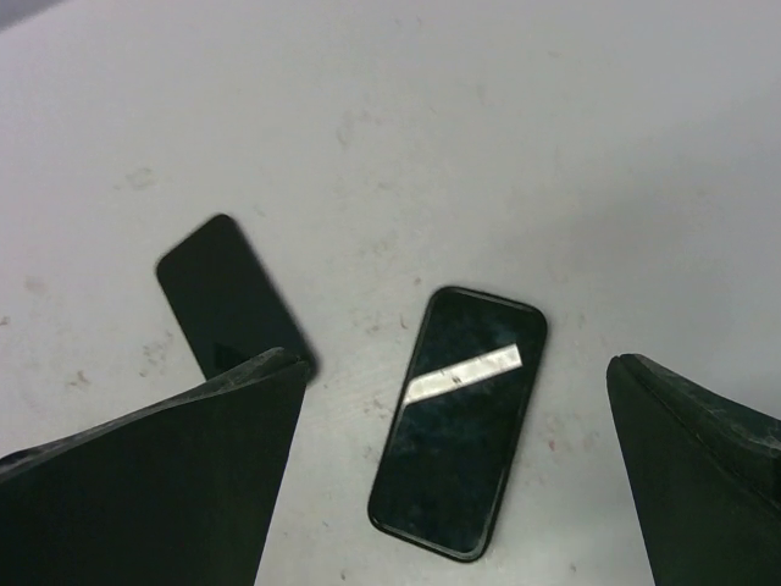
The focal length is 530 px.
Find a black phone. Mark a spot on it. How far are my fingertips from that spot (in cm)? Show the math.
Where the fingertips would meet: at (452, 357), depth ~ 14.9 cm
Black phone: at (460, 421), depth ~ 31.0 cm
Forward = object depth - fingertip depth = 31.0 - 14.9 = 16.1 cm
Right of the fingertips ~ 0.1 cm
Down from the fingertips ~ 5.7 cm
Distance = sqrt(forward**2 + right**2 + down**2) = sqrt(16.1**2 + 0.1**2 + 5.7**2) = 17.1 cm
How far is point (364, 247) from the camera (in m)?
0.36
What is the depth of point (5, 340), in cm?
41.5
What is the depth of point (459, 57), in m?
0.37
